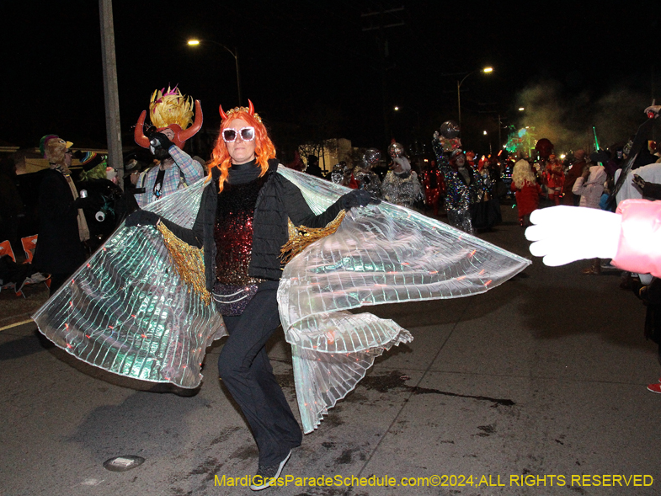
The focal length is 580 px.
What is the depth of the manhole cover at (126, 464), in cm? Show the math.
Endpoints: (104, 467), (144, 459)
Actual size ~ 25.3 cm
Size in the image = sqrt((144 - 104)**2 + (467 - 459)**2) = 41 px
Depth = focal length * actual size / size in the image = 580 * 25.3 / 41 = 357.9 cm
